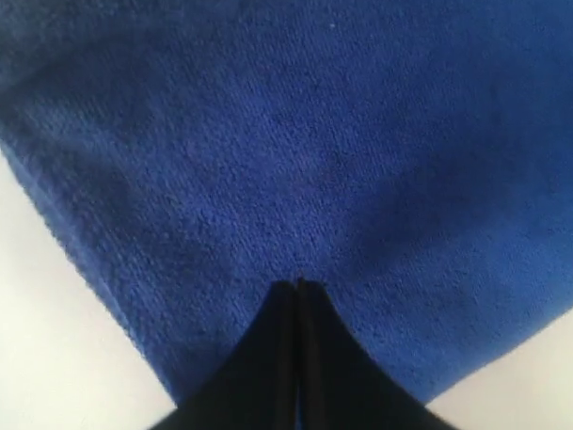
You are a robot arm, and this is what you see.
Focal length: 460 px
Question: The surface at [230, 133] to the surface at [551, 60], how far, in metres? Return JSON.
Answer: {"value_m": 0.11}

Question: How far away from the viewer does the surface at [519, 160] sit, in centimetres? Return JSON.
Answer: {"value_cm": 16}

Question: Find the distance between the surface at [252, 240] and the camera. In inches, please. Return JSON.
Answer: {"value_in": 5}

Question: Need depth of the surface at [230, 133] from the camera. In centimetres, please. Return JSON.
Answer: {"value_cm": 13}

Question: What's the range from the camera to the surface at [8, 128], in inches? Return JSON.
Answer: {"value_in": 4}

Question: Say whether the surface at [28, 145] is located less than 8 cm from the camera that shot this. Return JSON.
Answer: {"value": false}

